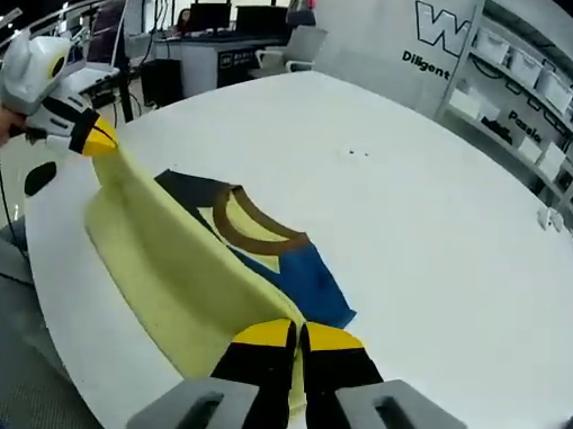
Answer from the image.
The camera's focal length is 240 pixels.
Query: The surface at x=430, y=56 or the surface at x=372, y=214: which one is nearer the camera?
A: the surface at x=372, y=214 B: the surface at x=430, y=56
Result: A
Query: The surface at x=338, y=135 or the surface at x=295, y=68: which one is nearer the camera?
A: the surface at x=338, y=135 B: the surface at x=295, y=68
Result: A
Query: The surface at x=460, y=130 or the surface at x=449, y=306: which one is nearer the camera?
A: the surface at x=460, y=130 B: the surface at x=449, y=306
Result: B
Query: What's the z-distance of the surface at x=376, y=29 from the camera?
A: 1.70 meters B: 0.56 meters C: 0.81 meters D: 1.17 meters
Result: A
